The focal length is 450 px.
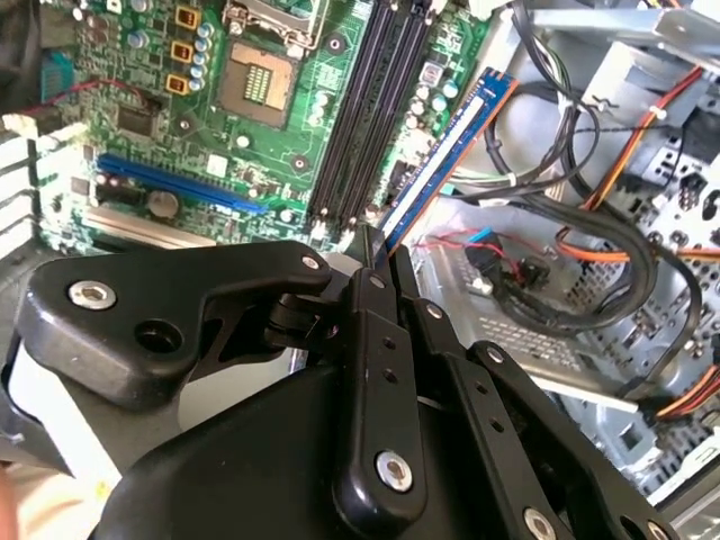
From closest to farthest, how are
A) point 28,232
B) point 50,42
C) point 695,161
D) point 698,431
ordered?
point 698,431, point 50,42, point 695,161, point 28,232

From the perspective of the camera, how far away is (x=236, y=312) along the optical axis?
0.093 m

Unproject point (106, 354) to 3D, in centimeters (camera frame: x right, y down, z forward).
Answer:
(-3.5, 1.2, 6.2)

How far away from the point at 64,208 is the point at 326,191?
0.184 m

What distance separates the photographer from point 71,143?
0.932 feet

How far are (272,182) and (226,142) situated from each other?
38 mm

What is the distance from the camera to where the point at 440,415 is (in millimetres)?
89

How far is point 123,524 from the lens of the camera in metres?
0.049

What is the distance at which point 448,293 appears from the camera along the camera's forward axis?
26.7 centimetres

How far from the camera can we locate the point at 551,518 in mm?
66

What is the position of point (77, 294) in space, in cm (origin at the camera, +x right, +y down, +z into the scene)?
(-4.3, 0.4, 6.7)

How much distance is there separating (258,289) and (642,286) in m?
0.209

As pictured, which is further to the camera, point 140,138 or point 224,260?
point 140,138

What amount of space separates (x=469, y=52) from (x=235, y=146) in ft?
0.509

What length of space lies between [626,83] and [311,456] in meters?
0.253

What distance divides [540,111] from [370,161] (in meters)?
0.115

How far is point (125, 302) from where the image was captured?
2.78 inches

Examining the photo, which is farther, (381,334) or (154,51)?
(154,51)

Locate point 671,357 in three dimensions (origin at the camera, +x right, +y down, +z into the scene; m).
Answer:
(0.152, 0.043, 0.215)

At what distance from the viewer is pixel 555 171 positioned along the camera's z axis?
0.273 meters

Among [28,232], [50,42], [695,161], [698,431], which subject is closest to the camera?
[698,431]

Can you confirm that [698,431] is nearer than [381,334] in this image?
No

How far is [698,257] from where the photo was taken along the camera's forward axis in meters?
0.249
